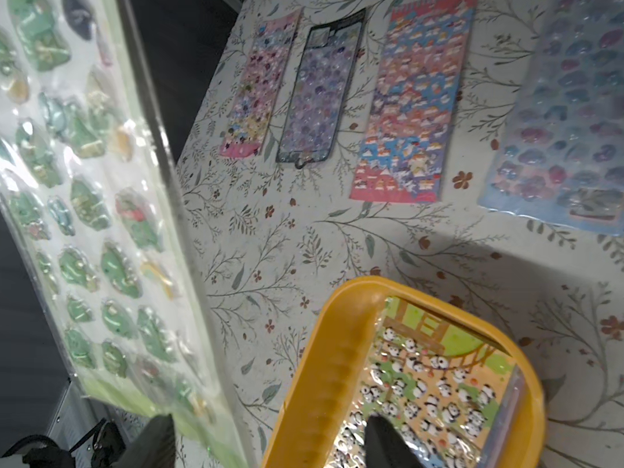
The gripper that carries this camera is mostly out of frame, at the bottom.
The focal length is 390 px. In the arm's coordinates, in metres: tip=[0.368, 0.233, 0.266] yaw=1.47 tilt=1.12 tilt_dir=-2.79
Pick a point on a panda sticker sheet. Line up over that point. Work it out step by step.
Panda sticker sheet: pixel (434, 378)
Going straight down, the gripper lands at: (513, 439)
Gap right in the image ~ -0.046 m
Gap up in the image ~ 0.037 m
Image right, in the arm's axes = (cos(yaw), sin(yaw)) = (cos(1.47), sin(1.47)) = (0.101, 0.995)
Image up, in the arm's axes = (-sin(yaw), cos(yaw)) = (-0.995, 0.101)
Move = gap right * image right + gap up * image up = -0.046 * (0.101, 0.995) + 0.037 * (-0.995, 0.101) = (-0.041, -0.042) m
Target = tip + move = (0.368, 0.233) + (-0.041, -0.042) = (0.327, 0.191) m
Length of the move = sqrt((-0.041)**2 + (-0.042)**2) = 0.059 m
Lined up before the move (within 0.02 m)? 0.059 >= 0.02, so no
